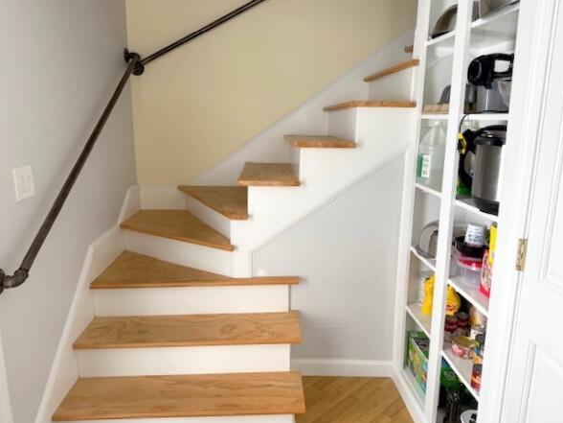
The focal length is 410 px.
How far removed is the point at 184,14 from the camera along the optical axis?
8.63ft

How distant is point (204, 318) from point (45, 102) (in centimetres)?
116

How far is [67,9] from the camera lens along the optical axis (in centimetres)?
183

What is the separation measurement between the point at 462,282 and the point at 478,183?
44 centimetres

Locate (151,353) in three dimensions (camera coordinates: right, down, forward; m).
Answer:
(-0.58, 0.64, 1.87)

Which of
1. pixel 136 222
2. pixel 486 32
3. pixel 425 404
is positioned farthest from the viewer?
pixel 136 222

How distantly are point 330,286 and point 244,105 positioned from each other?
4.37ft

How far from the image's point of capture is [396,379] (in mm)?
2180

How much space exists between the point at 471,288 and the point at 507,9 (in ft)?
3.14

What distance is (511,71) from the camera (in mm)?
1312

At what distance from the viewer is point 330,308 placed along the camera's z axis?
218cm

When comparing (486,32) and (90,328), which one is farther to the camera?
(90,328)

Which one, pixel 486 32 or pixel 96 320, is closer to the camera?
pixel 486 32

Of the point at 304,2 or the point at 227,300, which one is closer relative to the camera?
the point at 227,300

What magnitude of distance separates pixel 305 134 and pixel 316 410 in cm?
168

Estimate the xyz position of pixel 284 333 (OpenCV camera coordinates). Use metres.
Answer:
(0.02, 0.56, 1.91)

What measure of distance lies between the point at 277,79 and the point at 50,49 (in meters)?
1.39

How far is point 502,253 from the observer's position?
1.24 meters

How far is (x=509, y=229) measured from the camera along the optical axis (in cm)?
119

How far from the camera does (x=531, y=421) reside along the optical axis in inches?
45.1

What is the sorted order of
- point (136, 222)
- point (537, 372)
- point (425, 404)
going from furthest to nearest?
1. point (136, 222)
2. point (425, 404)
3. point (537, 372)

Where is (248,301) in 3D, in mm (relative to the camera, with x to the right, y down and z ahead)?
(-165, 452, 2084)

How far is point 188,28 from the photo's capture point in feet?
8.69
